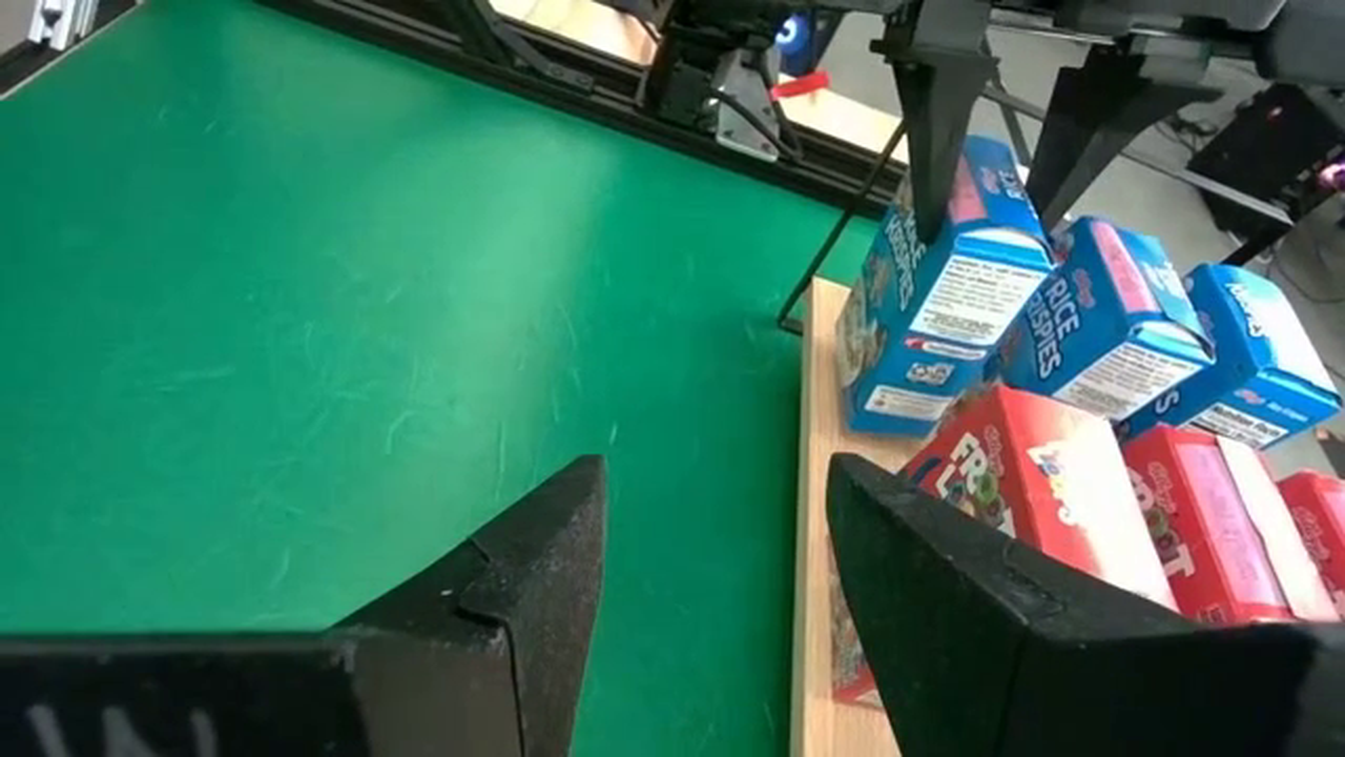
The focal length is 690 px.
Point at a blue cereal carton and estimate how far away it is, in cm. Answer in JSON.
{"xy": [940, 293], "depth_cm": 26.7}
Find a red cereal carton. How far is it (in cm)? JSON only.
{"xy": [1240, 568], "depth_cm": 19.8}
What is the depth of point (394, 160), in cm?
42.8
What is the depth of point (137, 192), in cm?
35.7
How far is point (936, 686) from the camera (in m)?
0.073
